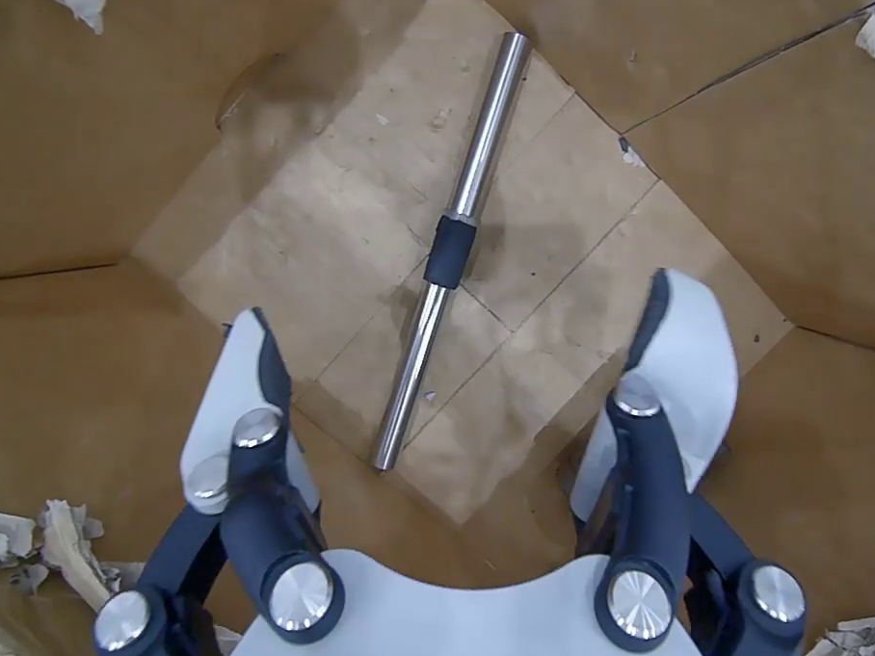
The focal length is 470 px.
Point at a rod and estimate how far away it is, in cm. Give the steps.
Location: (456, 229)
Edges: (384, 470), (516, 32)
Apparent size = sqrt((516 - 384)^2 + (470 - 32)^2) = 457 px
Physical size: about 23.1 cm
Distance = focal length * physical size / apparent size = 470 * 23.1 / 457 = 23.8 cm
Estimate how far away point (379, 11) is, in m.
0.221
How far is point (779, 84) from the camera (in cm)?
12.5
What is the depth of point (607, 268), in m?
0.242
